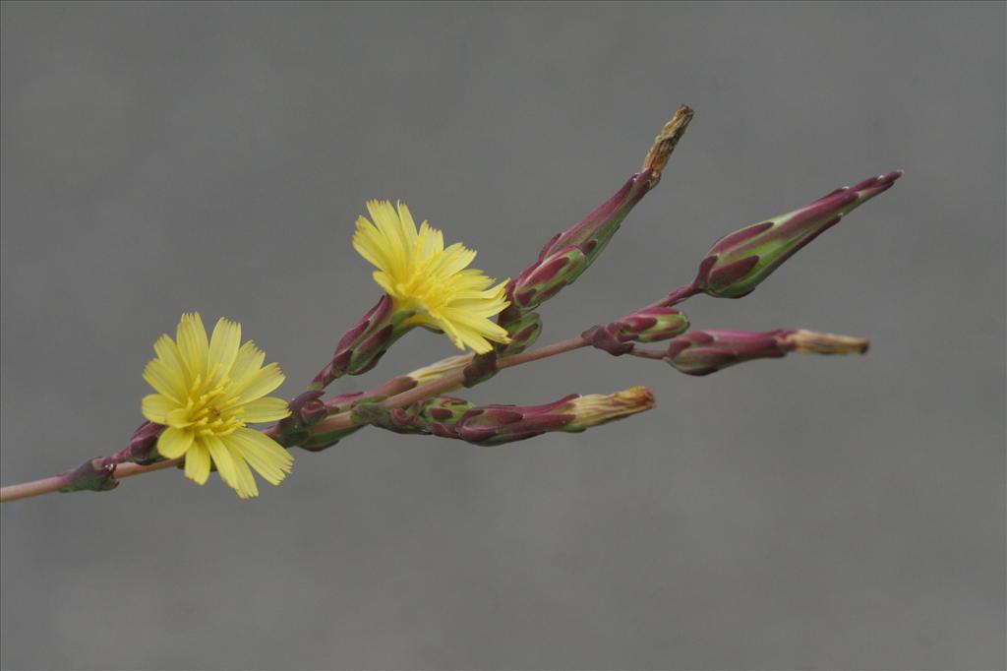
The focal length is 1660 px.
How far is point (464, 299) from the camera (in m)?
0.111
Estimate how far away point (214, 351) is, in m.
0.109
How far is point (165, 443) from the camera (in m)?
0.102
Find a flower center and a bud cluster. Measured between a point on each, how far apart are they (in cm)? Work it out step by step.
Flower center: pixel (212, 406), depth ≈ 10.7 cm
Bud cluster: pixel (505, 417), depth ≈ 10.9 cm
Gap in the image plane ≈ 1.9 cm
Depth gap = 10.9 − 10.7 = 0.2 cm
Straight-line distance = √(gap in the image plane² + depth gap²) = √(1.9² + 0.2²) = 1.9 cm
